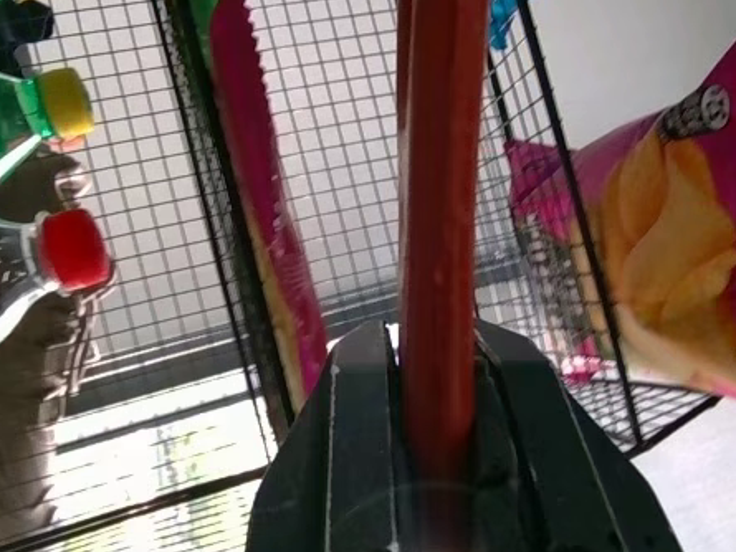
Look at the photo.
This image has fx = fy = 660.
- With the point at 449,504 as zero, what's the depth of the point at 639,205? No need to be exact.
- 17 cm
- For this image, determine the depth of the point at 291,316. No need to be exact.
- 15 cm
- What is the distance between the point at 449,504 and the point at 639,205, measured point to point? No need to be exact.
- 20 cm
- Checking: how far is the point at 568,291 from my camera right now? No need to be exact.
- 28 cm
- Please compute the straight-line distance between the point at 220,147 and the point at 568,291. No need to be exact.
- 18 cm
- How do the point at 220,147 and the point at 430,334 compare, which is closer to the camera?
- the point at 430,334
